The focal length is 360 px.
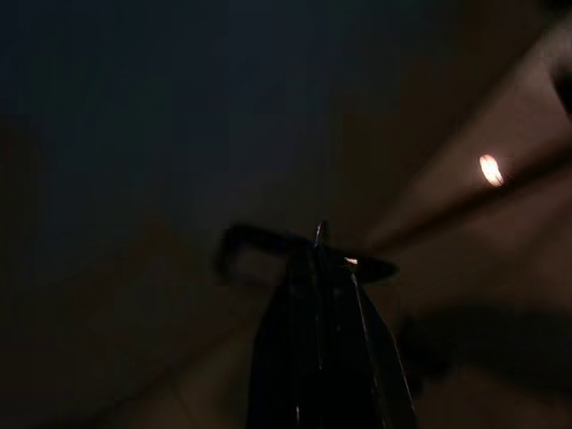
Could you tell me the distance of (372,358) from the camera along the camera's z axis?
0.228ft

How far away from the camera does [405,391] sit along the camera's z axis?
6.4 cm

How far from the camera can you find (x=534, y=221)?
805 mm

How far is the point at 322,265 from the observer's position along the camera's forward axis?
0.318ft

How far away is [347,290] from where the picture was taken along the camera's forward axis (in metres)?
0.085

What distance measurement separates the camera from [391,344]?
0.235 ft

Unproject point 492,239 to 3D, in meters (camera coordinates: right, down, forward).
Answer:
(0.478, 0.055, 0.832)

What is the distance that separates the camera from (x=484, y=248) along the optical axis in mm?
846

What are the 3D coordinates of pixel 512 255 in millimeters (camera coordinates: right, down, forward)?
(520, 92, 821)

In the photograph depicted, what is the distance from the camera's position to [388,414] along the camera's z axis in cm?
6.0

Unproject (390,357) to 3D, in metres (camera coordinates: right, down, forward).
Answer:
(0.020, 0.028, 0.070)

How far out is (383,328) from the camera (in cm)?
7.5
